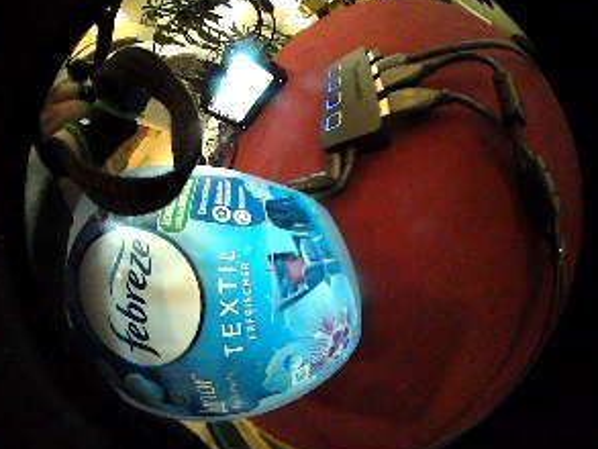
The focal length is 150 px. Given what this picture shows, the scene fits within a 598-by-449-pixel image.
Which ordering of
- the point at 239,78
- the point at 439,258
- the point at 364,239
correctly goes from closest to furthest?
the point at 439,258
the point at 364,239
the point at 239,78

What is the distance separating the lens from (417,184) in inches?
2.30

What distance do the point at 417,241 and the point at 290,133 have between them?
0.479 ft

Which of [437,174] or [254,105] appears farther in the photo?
[254,105]

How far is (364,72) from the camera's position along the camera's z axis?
0.06 metres

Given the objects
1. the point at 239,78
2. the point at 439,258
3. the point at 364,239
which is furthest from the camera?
the point at 239,78

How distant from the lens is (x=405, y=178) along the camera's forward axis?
0.207ft

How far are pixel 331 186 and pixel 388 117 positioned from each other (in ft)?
0.17

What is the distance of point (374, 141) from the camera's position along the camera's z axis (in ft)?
0.23

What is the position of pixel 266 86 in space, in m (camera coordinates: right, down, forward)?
(-0.055, -0.219, 0.185)

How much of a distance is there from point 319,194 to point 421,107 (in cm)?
7.7

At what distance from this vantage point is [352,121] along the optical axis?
72mm

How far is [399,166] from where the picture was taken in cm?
6.6

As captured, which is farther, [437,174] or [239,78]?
[239,78]

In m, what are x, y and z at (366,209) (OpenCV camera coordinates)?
(0.036, -0.008, 0.078)

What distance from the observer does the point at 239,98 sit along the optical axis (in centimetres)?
19.8

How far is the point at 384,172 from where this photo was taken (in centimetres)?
7.1

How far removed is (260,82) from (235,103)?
0.06 metres

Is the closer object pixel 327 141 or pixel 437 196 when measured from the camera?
pixel 437 196

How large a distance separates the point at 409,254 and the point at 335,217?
47 mm

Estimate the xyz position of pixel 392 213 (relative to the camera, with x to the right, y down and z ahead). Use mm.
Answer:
(45, -5, 67)

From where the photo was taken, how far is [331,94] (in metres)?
0.09

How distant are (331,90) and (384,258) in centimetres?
11.7
